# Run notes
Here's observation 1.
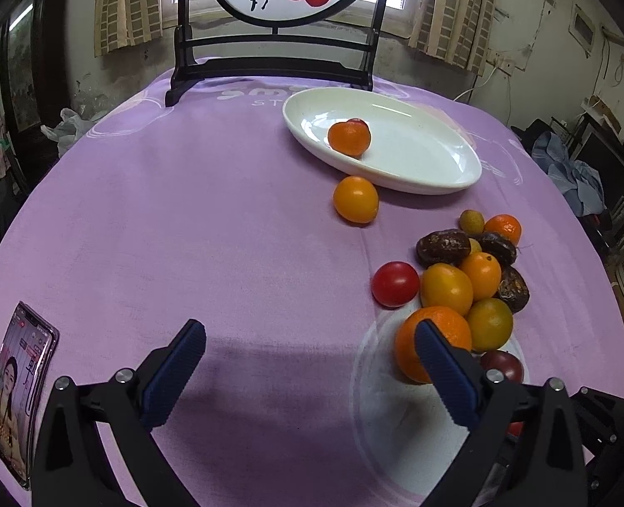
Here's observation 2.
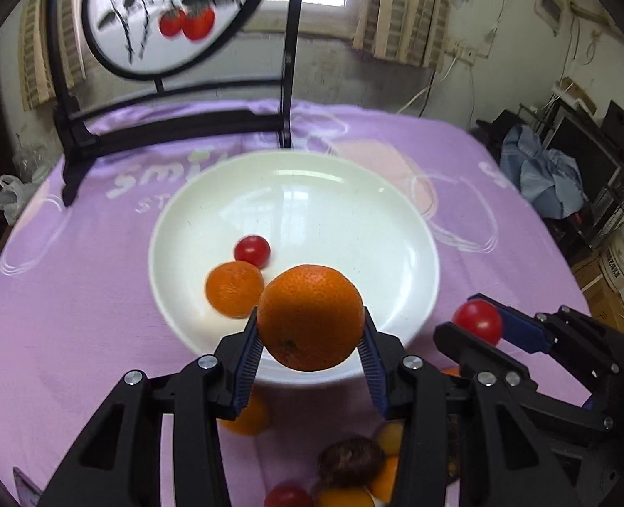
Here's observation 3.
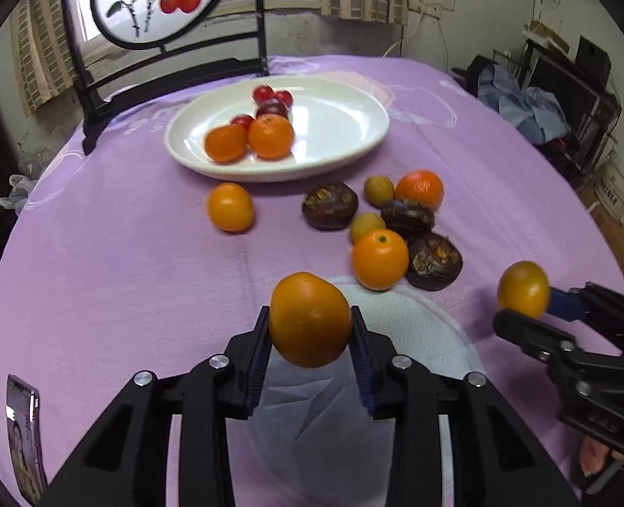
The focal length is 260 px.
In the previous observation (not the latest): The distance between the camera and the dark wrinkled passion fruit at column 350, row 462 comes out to 11.2 cm.
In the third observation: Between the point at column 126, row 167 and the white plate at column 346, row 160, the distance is 26.8 cm.
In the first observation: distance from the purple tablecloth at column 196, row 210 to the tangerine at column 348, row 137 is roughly 15.6 cm
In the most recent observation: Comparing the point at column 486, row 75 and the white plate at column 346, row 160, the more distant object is the point at column 486, row 75.
